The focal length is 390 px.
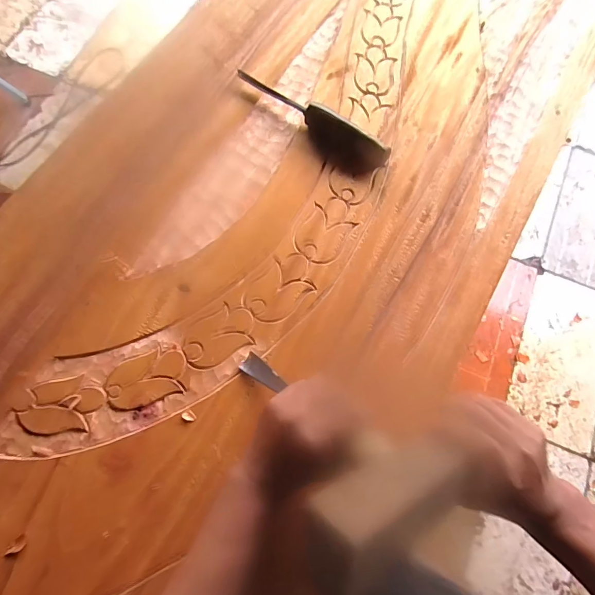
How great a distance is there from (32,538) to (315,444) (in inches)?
12.03

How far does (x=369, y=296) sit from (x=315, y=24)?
44.8 cm

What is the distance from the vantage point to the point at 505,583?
1143 millimetres

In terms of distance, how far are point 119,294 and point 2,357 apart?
0.142 meters

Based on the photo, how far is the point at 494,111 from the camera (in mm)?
573

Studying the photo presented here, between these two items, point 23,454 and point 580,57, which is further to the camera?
point 580,57

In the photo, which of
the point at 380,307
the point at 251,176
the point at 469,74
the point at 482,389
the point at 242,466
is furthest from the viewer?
the point at 482,389

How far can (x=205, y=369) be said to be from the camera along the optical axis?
45.2 cm

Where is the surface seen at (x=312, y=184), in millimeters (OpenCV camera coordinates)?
(20, -153, 528)

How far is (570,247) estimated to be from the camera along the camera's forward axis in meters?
1.532

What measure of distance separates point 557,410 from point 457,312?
1.158m

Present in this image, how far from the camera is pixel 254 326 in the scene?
0.468 metres

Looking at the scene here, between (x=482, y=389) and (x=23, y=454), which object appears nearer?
(x=23, y=454)

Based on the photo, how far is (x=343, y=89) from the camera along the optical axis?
1.892 feet

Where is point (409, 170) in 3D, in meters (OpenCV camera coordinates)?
(0.155, -0.175, 0.538)

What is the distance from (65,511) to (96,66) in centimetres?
193.8

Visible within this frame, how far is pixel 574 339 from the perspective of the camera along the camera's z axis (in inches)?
55.70

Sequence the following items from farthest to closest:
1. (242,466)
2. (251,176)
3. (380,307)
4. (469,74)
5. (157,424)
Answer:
(469,74) → (251,176) → (380,307) → (157,424) → (242,466)

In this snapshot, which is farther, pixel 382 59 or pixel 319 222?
pixel 382 59

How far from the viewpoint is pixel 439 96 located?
57.5 centimetres

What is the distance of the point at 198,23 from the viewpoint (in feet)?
1.957

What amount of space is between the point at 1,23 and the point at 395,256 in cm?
220.8

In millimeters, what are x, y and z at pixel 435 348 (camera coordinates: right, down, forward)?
(163, 60, 461)
